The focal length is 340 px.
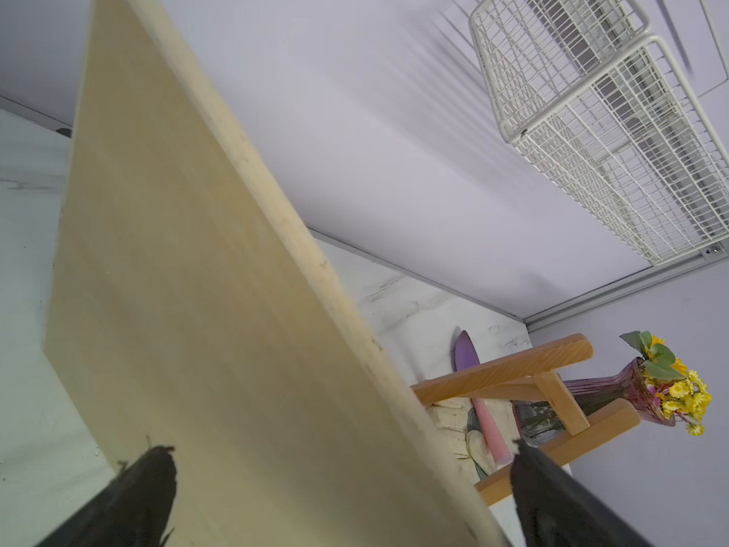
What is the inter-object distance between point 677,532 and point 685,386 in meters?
0.31

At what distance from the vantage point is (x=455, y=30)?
0.33 metres

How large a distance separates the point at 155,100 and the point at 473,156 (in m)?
0.43

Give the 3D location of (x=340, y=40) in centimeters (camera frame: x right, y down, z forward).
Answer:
(-2.4, -21.2, 33.1)

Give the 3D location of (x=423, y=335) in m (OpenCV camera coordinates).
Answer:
(0.100, 0.100, 0.591)

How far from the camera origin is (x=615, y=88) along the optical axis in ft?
1.20

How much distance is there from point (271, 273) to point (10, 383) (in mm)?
299

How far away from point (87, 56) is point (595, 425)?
16.30 inches

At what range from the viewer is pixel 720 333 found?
2.072 feet

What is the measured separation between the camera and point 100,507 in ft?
0.22

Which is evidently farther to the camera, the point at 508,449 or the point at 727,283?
the point at 727,283

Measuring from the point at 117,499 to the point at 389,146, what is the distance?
0.42 metres

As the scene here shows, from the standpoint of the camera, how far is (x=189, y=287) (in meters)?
0.12

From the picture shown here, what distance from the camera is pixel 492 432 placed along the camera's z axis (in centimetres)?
55.1

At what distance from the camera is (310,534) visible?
126 millimetres

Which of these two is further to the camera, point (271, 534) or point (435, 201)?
point (435, 201)

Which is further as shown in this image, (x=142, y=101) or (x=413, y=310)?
(x=413, y=310)

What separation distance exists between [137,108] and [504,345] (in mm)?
766

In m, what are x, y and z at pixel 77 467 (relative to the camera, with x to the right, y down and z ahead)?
(-0.221, 0.140, 0.253)

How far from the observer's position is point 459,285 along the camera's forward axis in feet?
2.37

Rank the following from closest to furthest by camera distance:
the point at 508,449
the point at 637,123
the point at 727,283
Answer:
the point at 637,123 → the point at 508,449 → the point at 727,283

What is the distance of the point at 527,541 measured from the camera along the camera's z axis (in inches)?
3.65

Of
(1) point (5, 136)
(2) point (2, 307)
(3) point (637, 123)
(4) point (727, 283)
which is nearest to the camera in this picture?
(2) point (2, 307)
